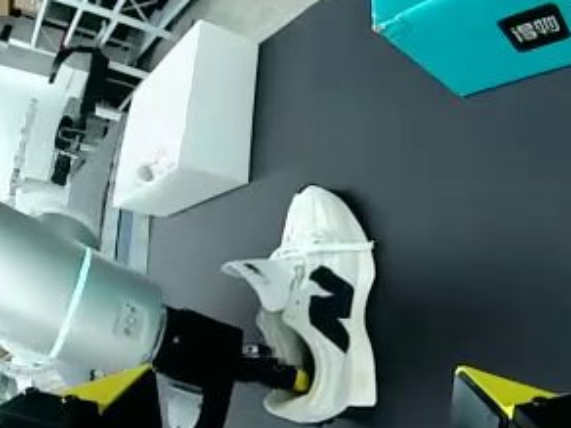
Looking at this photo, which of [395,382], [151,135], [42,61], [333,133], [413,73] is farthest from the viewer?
[42,61]

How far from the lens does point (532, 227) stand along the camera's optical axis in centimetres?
33.7

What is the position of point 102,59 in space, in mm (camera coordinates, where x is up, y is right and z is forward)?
(1413, -1681, 3307)

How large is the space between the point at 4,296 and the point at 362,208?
1.340 ft

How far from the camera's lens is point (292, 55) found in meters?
0.698

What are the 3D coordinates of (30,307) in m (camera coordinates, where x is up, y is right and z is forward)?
(-0.066, -0.186, 0.251)

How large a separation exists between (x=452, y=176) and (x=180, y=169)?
0.430 m

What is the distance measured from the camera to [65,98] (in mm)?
4347

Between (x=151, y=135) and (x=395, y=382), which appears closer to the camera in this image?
(x=395, y=382)

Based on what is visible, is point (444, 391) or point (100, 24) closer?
point (444, 391)

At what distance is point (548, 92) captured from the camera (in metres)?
0.339

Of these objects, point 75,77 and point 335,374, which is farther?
point 75,77

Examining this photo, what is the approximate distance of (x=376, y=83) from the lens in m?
0.530

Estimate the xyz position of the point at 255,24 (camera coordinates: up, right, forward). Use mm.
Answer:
(1289, -217, 2579)

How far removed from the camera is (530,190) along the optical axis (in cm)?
34.4

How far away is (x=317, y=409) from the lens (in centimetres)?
40.1

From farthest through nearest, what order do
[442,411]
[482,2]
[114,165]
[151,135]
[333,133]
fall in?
[114,165] → [151,135] → [333,133] → [442,411] → [482,2]

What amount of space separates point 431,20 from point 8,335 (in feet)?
1.388

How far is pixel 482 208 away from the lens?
15.14 inches

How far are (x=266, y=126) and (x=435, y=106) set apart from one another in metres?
0.341

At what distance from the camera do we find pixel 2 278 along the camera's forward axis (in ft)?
0.790

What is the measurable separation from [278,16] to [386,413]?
7.981 ft

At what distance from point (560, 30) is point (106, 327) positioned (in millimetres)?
449
